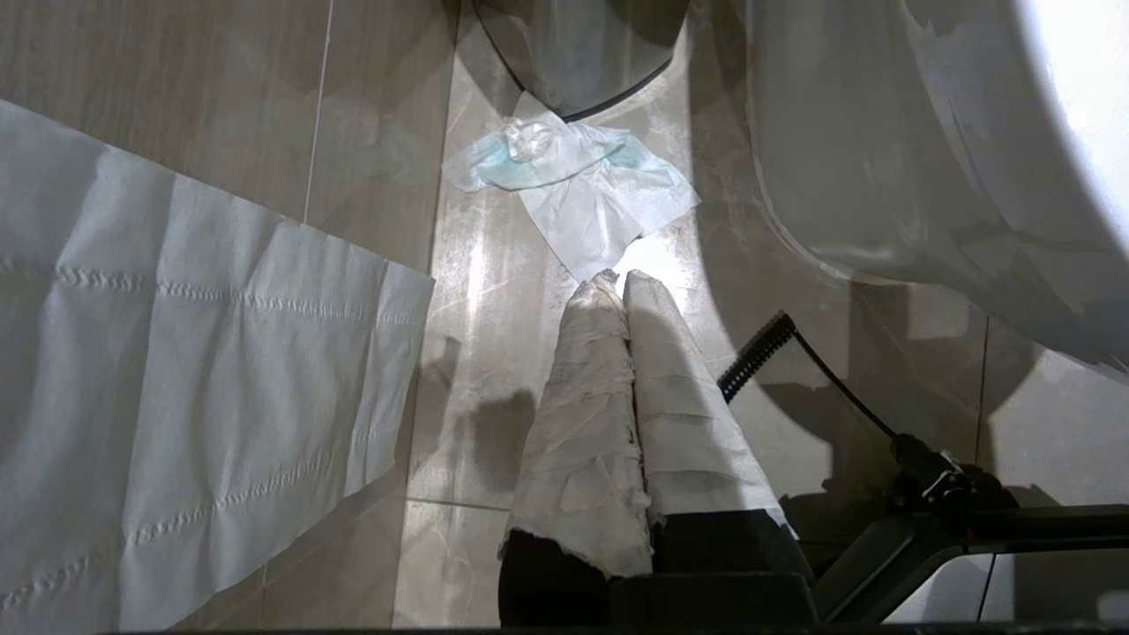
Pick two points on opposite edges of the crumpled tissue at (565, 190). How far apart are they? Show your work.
Actual size ≈ 14.0 cm
Opposite edges: (537, 227), (613, 129)
Apparent size = √((613 - 537)² + (227 - 129)²) = 124 px
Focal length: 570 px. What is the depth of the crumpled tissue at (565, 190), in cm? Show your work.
Depth = focal length × actual size / apparent size = 570 × 14.0 / 124 = 64.4 cm
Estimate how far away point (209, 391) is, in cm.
14.1
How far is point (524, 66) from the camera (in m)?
0.631
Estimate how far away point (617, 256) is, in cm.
63.5
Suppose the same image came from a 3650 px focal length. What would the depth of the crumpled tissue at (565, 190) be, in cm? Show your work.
Depth = focal length × actual size / apparent size = 3650 × 14.0 / 124 = 412.1 cm
